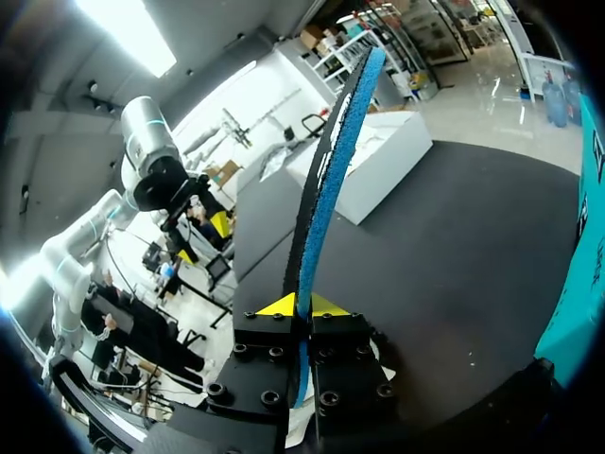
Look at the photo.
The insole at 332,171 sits 0.072 meters from the camera.
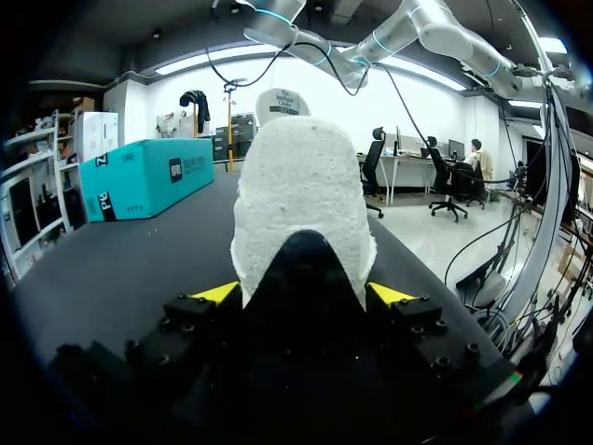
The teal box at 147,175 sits 0.292 meters from the camera.
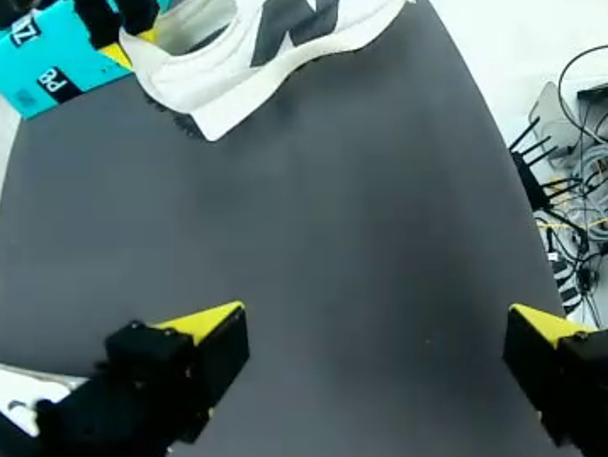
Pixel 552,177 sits 0.915 meters from the camera.
